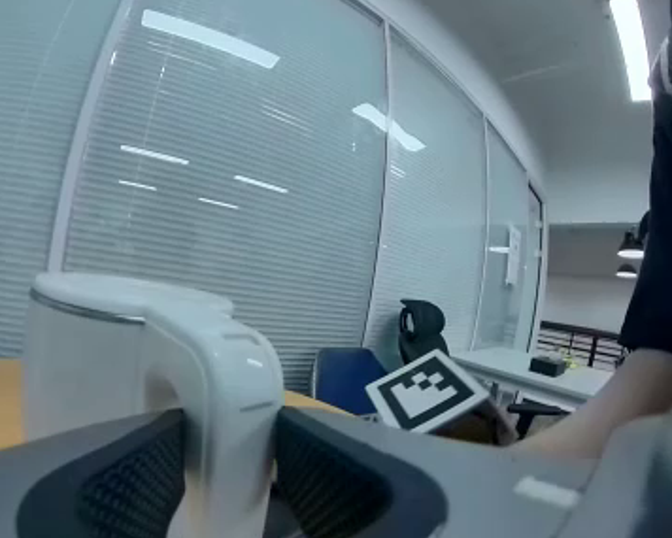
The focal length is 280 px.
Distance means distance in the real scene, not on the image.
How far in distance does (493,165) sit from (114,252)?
7.978ft

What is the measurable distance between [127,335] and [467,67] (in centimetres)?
259.4

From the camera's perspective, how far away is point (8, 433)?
18.4 centimetres

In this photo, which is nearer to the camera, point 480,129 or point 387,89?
point 387,89

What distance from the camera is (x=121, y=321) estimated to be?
0.327ft

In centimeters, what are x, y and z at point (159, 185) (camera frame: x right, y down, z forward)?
(-45.5, -23.1, 64.1)

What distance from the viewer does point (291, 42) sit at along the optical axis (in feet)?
2.945

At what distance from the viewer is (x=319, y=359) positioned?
0.952 m

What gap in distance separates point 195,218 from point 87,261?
12.46 inches

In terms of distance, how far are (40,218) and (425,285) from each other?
154.0cm

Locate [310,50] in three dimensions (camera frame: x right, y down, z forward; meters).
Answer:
(-0.045, -0.837, 0.955)

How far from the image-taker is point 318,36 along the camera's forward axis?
0.980m

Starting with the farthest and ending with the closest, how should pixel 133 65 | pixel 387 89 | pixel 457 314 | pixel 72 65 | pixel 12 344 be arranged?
pixel 457 314, pixel 387 89, pixel 133 65, pixel 72 65, pixel 12 344

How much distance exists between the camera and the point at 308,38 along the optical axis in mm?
949

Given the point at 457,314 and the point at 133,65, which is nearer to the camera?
the point at 133,65

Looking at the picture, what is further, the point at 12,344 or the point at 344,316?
the point at 344,316

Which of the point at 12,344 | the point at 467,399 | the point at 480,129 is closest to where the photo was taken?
the point at 467,399

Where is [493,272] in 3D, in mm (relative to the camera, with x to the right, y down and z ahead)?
(1158, 24, 2111)

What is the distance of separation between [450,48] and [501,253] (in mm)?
1501

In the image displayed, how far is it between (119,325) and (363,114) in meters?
1.249

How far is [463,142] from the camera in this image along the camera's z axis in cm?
175.0

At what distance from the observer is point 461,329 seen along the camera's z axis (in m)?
1.788

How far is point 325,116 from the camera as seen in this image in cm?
100.3
